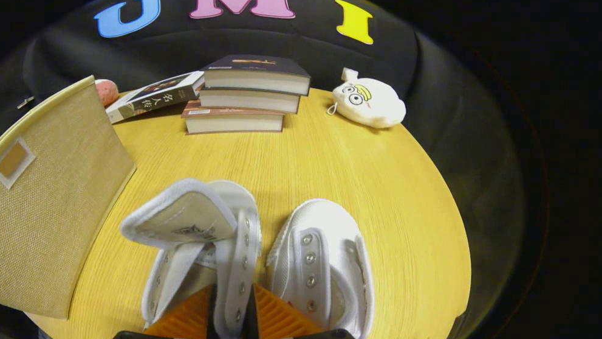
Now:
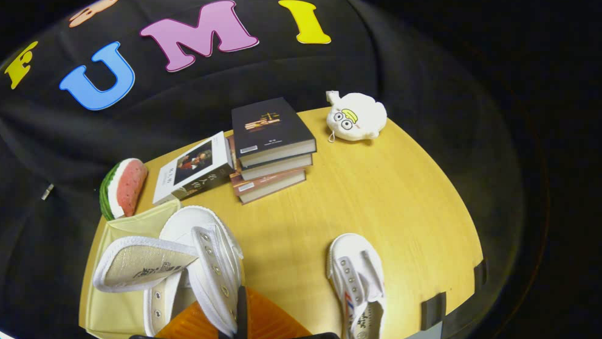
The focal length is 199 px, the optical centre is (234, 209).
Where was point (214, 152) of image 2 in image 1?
[185, 80]
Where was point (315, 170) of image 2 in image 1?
[298, 127]
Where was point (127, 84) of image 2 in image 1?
[147, 20]
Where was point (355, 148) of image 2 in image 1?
[356, 130]
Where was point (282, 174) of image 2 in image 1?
[251, 112]
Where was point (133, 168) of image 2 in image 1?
[102, 87]
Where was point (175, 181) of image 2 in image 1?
[130, 99]
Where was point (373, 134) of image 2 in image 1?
[384, 120]
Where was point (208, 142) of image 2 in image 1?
[186, 75]
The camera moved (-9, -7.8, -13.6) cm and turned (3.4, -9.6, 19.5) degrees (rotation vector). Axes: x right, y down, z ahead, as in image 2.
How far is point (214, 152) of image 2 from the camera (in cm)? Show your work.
Same point in image 1: (185, 80)
Lens distortion: too large to triangulate
Depth by eye ~ 50.6 cm
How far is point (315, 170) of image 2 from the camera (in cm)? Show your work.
Same point in image 1: (298, 127)
Lens distortion: too large to triangulate
Depth by eye ~ 45.4 cm
